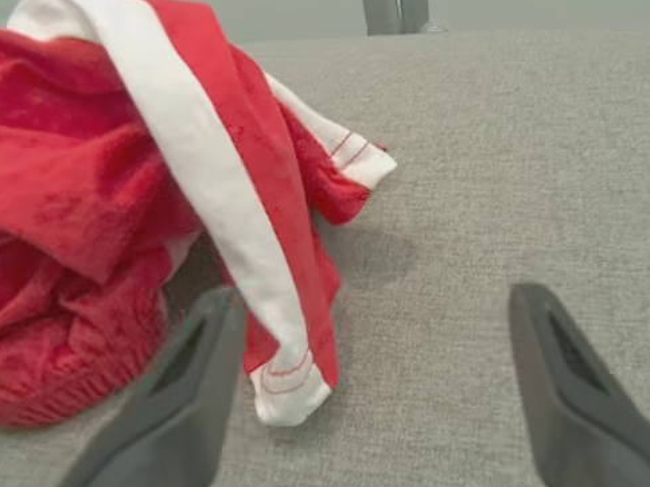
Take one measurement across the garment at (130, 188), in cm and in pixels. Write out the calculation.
Actual span ≈ 12.6 cm
Endpoints: (69, 417), (181, 0)
Span in pixels = √((181 - 69)² + (417 - 0)²) = 432 px
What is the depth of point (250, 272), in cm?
16.5
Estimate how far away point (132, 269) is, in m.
0.195
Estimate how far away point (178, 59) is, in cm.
16.6
